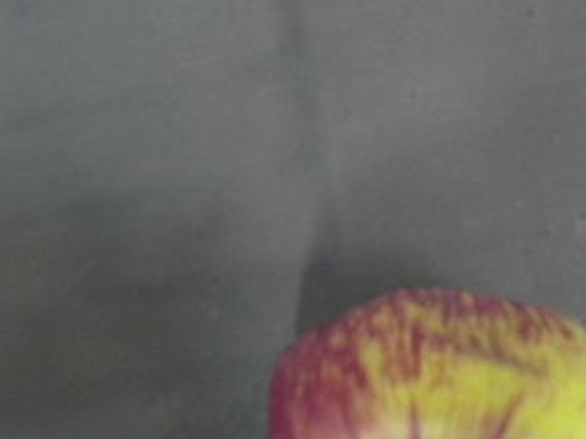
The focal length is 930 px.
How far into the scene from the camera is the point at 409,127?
0.641ft

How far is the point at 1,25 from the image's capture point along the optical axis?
189 millimetres

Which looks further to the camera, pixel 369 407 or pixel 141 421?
pixel 141 421

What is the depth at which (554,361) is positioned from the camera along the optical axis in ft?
0.492

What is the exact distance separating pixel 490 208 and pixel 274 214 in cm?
4.6

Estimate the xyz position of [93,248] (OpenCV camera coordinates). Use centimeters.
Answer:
(-4.3, 0.6, 19.9)

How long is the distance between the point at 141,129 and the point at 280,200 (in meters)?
0.033

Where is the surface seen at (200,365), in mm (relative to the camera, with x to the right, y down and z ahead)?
(-20, 32, 205)

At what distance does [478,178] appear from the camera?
19.8 cm

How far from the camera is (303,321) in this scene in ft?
0.668

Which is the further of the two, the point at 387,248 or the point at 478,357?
the point at 387,248

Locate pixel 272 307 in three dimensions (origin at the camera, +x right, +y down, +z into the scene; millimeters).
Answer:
(-4, 19, 203)

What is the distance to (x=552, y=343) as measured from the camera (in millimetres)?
154

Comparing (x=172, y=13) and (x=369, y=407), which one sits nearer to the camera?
(x=369, y=407)

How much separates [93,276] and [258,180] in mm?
42

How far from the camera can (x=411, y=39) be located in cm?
19.2

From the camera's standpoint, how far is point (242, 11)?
189 millimetres

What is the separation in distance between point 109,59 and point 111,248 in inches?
1.58

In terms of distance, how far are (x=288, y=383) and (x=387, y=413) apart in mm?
21

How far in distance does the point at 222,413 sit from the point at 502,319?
0.076 metres

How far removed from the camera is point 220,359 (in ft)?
0.672
